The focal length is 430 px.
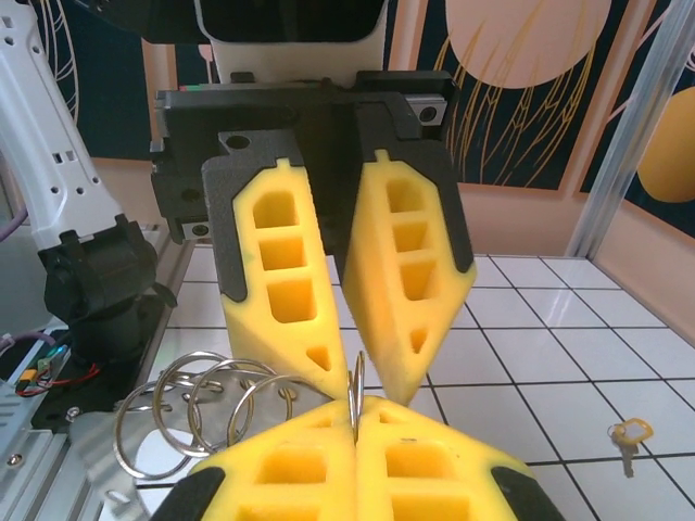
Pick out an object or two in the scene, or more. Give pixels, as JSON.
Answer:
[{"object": "thin dark metal keyring", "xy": [356, 378]}]

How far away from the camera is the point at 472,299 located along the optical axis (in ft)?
2.080

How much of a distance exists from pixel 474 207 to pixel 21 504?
28.32 inches

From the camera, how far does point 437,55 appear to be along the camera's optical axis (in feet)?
2.124

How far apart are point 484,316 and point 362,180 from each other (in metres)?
0.522

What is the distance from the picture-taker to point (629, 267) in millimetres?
752

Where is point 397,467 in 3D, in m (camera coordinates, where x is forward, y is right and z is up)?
(0.071, 0.008, -0.034)

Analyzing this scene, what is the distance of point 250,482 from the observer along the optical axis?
0.200 feet

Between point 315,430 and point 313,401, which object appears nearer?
point 315,430

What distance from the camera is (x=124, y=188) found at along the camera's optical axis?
68.4 centimetres

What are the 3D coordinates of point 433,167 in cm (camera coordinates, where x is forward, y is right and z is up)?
(12.1, 2.5, 2.8)

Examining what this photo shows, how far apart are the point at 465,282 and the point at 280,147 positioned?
62 mm

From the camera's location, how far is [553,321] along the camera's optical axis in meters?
0.606

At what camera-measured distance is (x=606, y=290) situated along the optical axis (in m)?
0.701

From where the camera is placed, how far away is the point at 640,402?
485 millimetres

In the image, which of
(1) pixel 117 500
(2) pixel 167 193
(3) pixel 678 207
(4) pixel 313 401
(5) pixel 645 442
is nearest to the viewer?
(4) pixel 313 401

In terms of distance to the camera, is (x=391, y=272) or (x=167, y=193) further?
(x=167, y=193)

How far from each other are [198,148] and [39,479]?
35.4 cm
